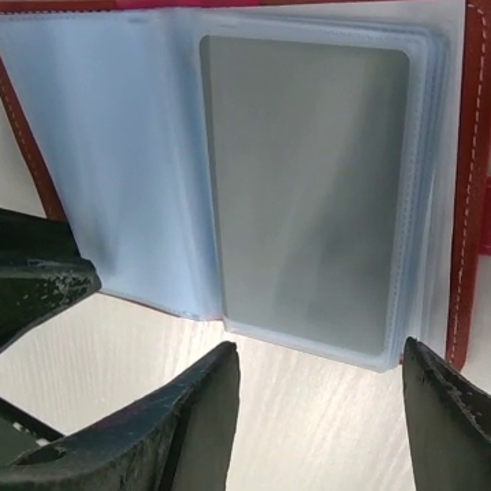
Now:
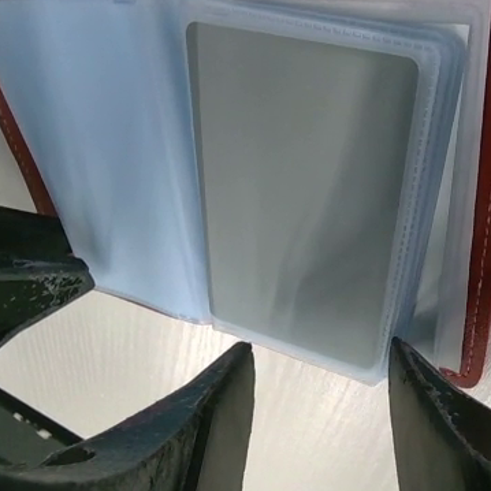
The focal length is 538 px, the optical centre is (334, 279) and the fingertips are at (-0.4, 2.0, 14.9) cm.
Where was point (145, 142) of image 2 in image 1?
[153, 148]
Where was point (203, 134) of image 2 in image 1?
[215, 136]
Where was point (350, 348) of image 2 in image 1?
[357, 337]
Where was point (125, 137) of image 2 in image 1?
[135, 143]
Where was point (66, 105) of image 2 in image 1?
[81, 115]
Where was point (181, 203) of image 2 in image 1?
[187, 203]
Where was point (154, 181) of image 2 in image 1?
[162, 184]
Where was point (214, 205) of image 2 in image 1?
[224, 203]
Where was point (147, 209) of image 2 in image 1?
[152, 211]
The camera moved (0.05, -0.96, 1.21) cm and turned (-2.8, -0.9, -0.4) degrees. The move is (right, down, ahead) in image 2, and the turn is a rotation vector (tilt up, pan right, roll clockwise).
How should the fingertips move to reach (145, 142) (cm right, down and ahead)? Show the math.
In image 1: (153, 148)
Lens distortion: small
Without the rotation = (153, 148) rotated by (2.8, 0.9, 0.4) degrees = (161, 119)
Shift in y = 119 - 142 = -23 px
Pixels from centre = 119 - 279 = -160 px
Depth = (focal length × move down - pixels from centre × move ahead) / shift = (538 × (-0.96) - (-160) × 1.21) / (-23) = (-516.48 - (-193.6)) / (-23) = -322.88 / (-23) = 14.0 cm
Right of the camera = (x - centre x) × depth / focal length = (145 - 334) × 14.0 / 538 = -4.9 cm
Down from the camera = (y - centre y) × depth / focal length = (142 - 279) × 14.0 / 538 = -3.6 cm
Offset = (right, down, depth) - fingertips = (-4.9, -3.6, 14.0) - (-0.4, 2.0, 14.9) = (-4.5, -5.6, -0.9) cm
If I closed now, would that point be between the fingertips? no
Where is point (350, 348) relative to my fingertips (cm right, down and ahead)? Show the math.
In image 1: (357, 337)
Lens distortion: small
Without the rotation = (357, 337) rotated by (2.8, 0.9, 0.4) degrees = (365, 311)
Shift in y = 311 - 348 = -37 px
Pixels from centre = 311 - 279 = 32 px
Depth = (focal length × move down - pixels from centre × move ahead) / shift = (538 × (-0.96) - 32 × 1.21) / (-37) = (-516.48 - 38.72) / (-37) = -555.2 / (-37) = 15.0 cm
Right of the camera = (x - centre x) × depth / focal length = (350 - 334) × 15.0 / 538 = 0.4 cm
Down from the camera = (y - centre y) × depth / focal length = (348 - 279) × 15.0 / 538 = 1.9 cm
Offset = (right, down, depth) - fingertips = (0.4, 1.9, 15.0) - (-0.4, 2.0, 14.9) = (0.8, -0.1, 0.1) cm
If I closed now, would that point be between the fingertips? yes
